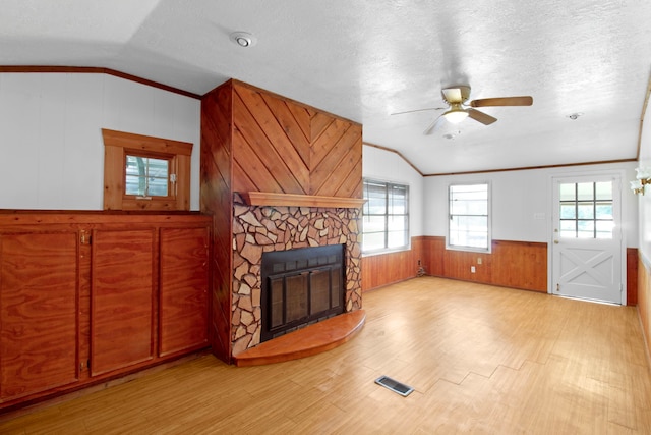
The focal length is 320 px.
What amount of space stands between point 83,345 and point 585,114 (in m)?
5.52

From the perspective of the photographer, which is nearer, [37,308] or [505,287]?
[37,308]

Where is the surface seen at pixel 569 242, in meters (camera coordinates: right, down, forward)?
(4.21, 0.44, 5.45)

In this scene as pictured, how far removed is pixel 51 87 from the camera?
2531mm

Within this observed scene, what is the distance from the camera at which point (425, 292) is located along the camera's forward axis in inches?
221

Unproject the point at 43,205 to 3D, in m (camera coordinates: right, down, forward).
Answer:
(-2.23, -0.10, 2.48)

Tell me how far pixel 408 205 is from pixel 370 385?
455 centimetres

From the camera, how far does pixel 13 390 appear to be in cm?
217

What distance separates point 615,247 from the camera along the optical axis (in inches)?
198

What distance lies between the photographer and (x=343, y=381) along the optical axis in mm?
2656

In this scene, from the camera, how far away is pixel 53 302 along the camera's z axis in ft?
7.63

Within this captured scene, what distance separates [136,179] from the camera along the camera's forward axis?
298cm

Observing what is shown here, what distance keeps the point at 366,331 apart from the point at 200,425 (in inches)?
83.3

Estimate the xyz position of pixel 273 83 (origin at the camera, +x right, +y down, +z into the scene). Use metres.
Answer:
(-0.50, -1.29, 3.03)

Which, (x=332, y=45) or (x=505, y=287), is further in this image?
(x=505, y=287)

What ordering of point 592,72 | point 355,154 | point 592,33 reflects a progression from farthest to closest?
point 355,154 > point 592,72 > point 592,33

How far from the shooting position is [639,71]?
259 centimetres

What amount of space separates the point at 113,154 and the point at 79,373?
179 cm

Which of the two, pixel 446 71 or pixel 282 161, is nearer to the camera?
pixel 446 71

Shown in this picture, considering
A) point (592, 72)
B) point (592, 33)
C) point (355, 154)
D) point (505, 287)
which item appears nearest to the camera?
point (592, 33)

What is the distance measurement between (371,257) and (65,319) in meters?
4.38

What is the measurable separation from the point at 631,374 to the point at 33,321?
485 cm

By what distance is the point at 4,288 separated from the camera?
214 cm
